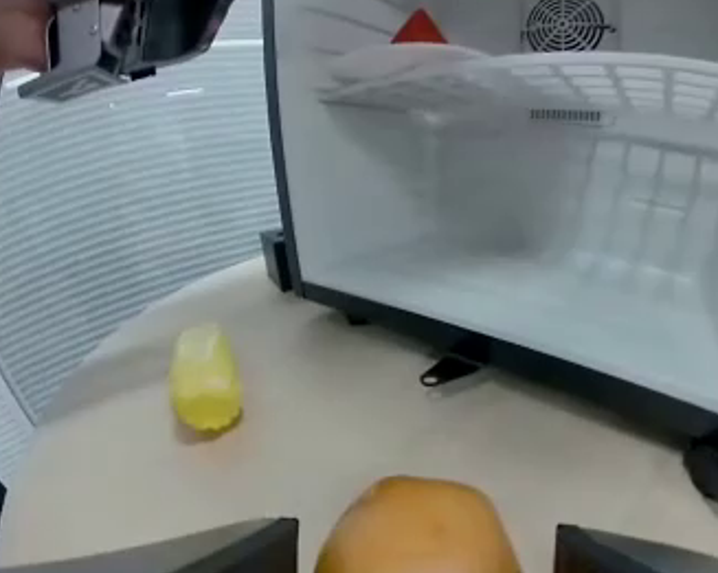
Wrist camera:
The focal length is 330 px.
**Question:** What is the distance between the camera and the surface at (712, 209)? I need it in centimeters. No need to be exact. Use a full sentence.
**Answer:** From the lens, the surface at (712, 209) is about 22 cm away.

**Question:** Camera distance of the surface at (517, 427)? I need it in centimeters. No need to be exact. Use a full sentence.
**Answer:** The z-distance from the camera to the surface at (517, 427) is 19 cm.

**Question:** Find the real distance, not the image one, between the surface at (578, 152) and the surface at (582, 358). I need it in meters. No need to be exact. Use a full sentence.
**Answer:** As the crow flies, the surface at (578, 152) to the surface at (582, 358) is 0.25 m.

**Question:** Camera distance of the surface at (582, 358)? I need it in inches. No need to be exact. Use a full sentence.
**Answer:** The surface at (582, 358) appears at a camera distance of 7 in.

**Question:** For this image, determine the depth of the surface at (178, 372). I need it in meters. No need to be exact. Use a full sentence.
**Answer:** The estimated depth of the surface at (178, 372) from the camera is 0.22 m.

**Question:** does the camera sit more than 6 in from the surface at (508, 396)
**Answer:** yes

